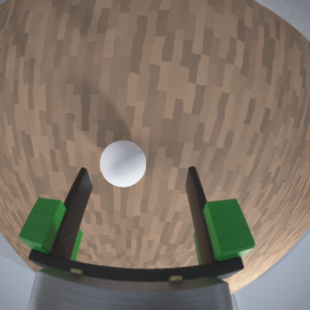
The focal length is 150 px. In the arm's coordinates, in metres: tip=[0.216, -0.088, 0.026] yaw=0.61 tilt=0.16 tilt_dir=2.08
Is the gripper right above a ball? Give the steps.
Ball: at (123, 163)
Going straight down, the gripper lands at: (138, 162)
Gap right in the picture ≈ -0.012 m
Gap up in the picture ≈ 0.002 m
Picture right, in the arm's axes = (cos(yaw), sin(yaw)) = (cos(0.61), sin(0.61)) = (0.820, 0.573)
Picture up, in the arm's axes = (-sin(yaw), cos(yaw)) = (-0.573, 0.820)
Move = gap right × picture right + gap up × picture up = -0.012 × (0.820, 0.573) + 0.002 × (-0.573, 0.820) = (-0.011, -0.005) m
New position = tip + move = (0.216, -0.088) + (-0.011, -0.005) = (0.205, -0.093) m
Distance to move = √((-0.011)² + (-0.005)²) = 0.012 m
Lined up (within 0.02 m)? 0.012 < 0.02, so yes
